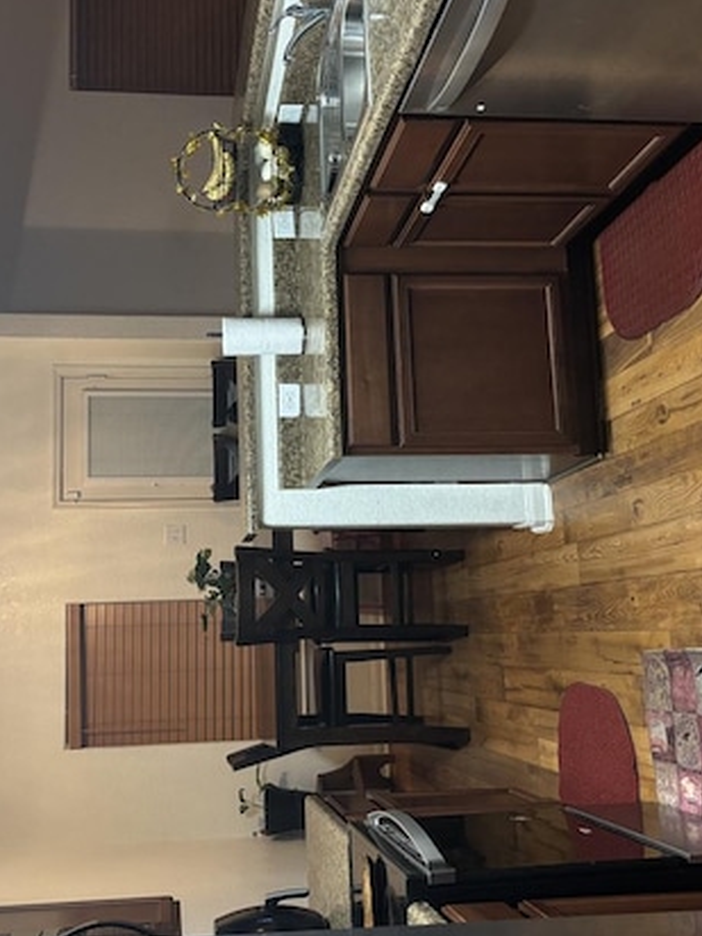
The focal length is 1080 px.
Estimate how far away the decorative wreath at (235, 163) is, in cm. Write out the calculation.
Endpoints: (172, 167), (298, 167)
Physical span ~ 37.1 cm
Span in pixels = 298 - 172 = 126 px
Distance = focal length * physical span / span in pixels = 1080 * 37.1 / 126 = 318.0 cm
